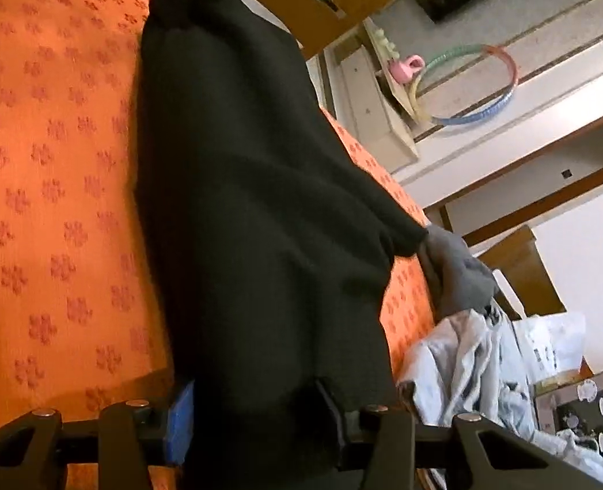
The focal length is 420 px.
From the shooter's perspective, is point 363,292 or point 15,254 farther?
point 363,292

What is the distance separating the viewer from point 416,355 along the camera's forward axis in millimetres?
308

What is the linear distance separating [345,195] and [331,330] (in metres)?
0.067

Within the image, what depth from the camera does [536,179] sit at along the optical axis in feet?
11.397

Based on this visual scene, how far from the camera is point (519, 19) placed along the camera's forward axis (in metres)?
2.819

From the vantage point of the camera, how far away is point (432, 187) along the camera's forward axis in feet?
9.724

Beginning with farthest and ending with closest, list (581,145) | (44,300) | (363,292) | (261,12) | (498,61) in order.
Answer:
(581,145), (498,61), (261,12), (363,292), (44,300)

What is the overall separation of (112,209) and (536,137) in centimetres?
301.5

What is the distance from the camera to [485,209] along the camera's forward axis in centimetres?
367.9

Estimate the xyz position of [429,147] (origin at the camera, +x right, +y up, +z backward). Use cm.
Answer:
(90.8, 69.4, -290.2)

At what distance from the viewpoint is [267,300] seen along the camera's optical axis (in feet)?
0.516

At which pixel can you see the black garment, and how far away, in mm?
(257,187), 181 mm

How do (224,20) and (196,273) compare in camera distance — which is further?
(224,20)

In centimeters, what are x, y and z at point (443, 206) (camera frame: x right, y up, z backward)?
(133.3, 37.0, -387.2)

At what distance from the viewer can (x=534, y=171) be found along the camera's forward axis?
3.488m

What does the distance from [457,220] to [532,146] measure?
129.0cm

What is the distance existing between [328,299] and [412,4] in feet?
15.060

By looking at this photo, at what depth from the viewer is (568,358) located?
0.795 meters
